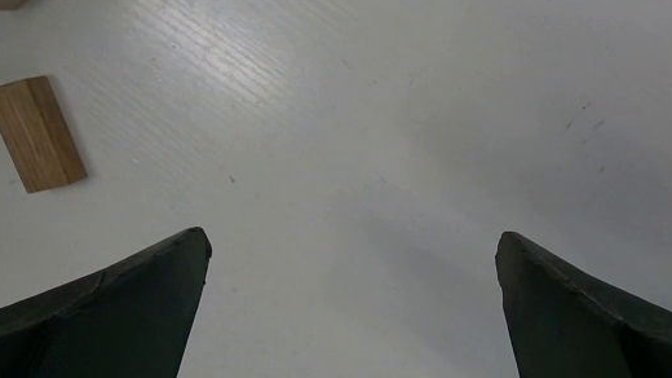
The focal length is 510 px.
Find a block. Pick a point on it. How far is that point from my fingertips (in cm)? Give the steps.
Where the fingertips would meet: at (350, 242), depth ≈ 14.9 cm
Block: at (26, 113), depth ≈ 26.7 cm
Forward = object depth - fingertip depth = 26.7 - 14.9 = 11.8 cm
Right of the fingertips ≈ -17.6 cm
Down from the fingertips ≈ -5.3 cm
Straight-line distance = sqrt(forward^2 + right^2 + down^2) = sqrt(11.8^2 + (-17.6)^2 + (-5.3)^2) = 21.8 cm
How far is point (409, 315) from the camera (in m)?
0.29
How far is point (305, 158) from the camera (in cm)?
26.7
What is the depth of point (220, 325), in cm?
31.0
